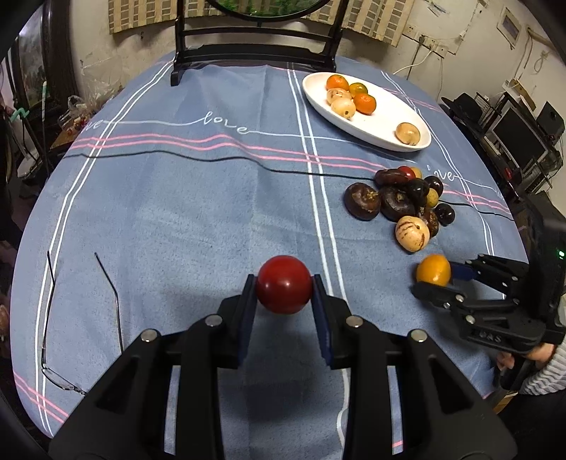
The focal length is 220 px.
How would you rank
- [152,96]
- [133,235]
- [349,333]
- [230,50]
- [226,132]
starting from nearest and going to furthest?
[349,333]
[133,235]
[226,132]
[152,96]
[230,50]

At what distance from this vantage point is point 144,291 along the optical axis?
0.15m

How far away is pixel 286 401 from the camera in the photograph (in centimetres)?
12.1

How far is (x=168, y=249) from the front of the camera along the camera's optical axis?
17.0 cm

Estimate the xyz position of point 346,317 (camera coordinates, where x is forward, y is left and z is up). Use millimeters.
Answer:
(80, -26, -38)

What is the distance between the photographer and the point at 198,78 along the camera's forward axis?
34.1 centimetres

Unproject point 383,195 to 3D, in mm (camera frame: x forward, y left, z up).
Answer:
(228, -115, 33)

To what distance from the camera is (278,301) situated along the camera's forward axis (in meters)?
0.11

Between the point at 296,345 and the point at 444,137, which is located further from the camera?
the point at 444,137

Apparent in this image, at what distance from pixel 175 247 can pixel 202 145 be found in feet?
0.43

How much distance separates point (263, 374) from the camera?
13.1cm

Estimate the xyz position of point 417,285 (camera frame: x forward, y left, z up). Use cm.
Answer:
(17.4, -13.0, -5.9)

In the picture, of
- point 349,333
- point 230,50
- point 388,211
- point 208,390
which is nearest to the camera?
point 208,390

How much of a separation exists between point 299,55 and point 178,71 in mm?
270

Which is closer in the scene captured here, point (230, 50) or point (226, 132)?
point (226, 132)

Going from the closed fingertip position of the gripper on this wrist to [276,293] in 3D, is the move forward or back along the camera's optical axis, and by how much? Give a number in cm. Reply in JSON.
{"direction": "back", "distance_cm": 2.5}

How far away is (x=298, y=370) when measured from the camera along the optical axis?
136 millimetres

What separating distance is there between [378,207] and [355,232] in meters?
0.04

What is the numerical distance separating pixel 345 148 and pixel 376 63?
1068mm

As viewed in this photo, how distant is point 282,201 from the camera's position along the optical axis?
219mm

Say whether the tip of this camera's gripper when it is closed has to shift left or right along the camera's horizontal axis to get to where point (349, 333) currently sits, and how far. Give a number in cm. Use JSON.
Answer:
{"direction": "right", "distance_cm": 2.5}

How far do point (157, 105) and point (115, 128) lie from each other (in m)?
0.08

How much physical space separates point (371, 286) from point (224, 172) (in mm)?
187

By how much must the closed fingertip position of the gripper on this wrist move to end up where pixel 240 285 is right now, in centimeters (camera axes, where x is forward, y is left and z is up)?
(3.6, 3.4, -1.4)

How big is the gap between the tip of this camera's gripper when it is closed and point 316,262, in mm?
66

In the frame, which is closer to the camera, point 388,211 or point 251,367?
point 251,367

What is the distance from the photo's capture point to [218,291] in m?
0.16
